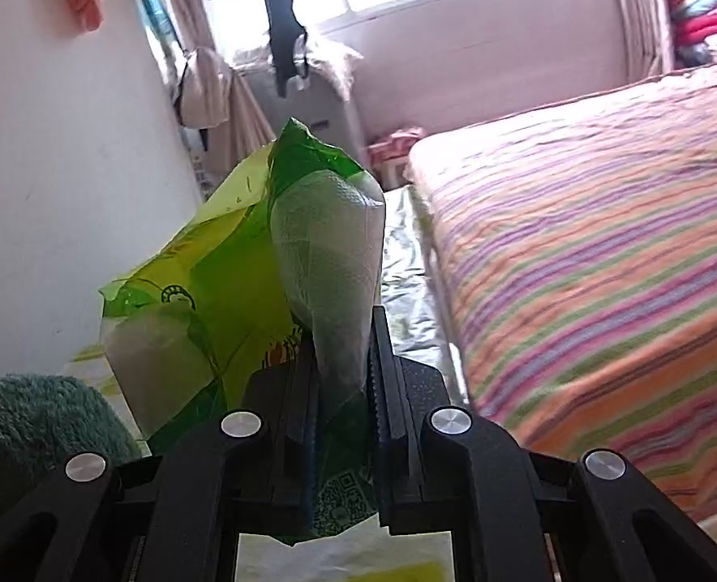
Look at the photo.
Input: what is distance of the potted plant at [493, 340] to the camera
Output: I can't tell, because I don't see any potted plant.
Input: Determine the distance from the point at [122, 116] to the point at [603, 501].
Output: 153.4 centimeters.
Input: please estimate depth for the green plastic bag at [224, 300]
Output: 13.7 centimeters.
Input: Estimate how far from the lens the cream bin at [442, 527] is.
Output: The camera can't see the cream bin from here.
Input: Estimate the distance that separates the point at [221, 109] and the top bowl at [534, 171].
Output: I can't see the top bowl here.
